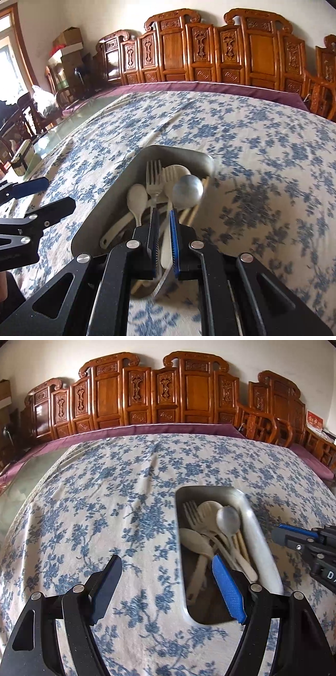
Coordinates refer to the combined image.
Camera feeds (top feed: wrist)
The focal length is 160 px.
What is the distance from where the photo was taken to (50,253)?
0.192 meters

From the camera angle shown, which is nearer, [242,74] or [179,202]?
[179,202]

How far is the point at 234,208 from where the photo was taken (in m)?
0.213

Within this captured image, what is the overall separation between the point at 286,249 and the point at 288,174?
0.143 meters

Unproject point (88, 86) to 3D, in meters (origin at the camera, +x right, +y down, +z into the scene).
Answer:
(-0.876, -0.928, 1.447)

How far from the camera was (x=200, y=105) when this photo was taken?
476 millimetres

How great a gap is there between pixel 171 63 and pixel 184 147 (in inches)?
45.26

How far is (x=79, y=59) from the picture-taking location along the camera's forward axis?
4.491 ft

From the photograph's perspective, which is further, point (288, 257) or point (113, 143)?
point (113, 143)

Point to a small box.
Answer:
(21, 158)

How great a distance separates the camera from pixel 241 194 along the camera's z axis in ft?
0.743

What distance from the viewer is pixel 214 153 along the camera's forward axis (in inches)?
11.94

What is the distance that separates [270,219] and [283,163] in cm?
13.4

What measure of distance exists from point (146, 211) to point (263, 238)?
0.170 metres

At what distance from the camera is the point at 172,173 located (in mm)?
241

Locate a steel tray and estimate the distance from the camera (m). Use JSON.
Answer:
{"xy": [113, 202], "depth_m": 0.215}

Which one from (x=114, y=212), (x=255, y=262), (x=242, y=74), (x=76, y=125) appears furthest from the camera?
(x=242, y=74)

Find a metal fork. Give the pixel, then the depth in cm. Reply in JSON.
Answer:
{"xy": [153, 176], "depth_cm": 25.3}

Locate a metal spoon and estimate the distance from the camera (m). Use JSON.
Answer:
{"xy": [187, 192], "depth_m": 0.214}

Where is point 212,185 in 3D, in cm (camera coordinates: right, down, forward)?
(7.2, 2.7, 25.0)

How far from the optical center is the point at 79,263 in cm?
5.8
